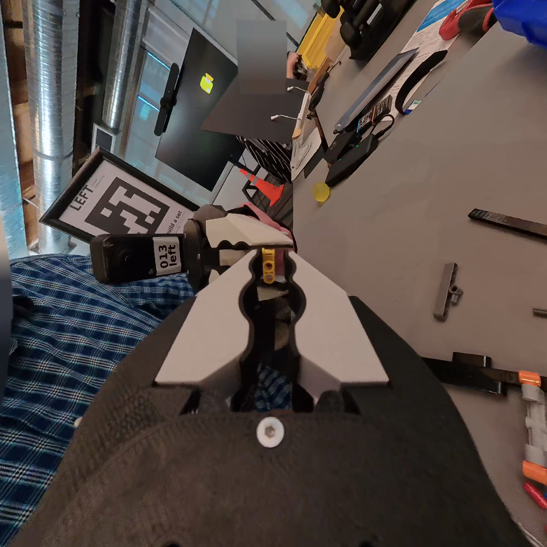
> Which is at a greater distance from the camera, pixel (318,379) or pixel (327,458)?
pixel (318,379)
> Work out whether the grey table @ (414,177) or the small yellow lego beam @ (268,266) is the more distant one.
the grey table
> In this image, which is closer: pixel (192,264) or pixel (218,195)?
pixel (192,264)
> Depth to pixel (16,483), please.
17.6 centimeters
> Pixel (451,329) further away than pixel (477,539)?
yes
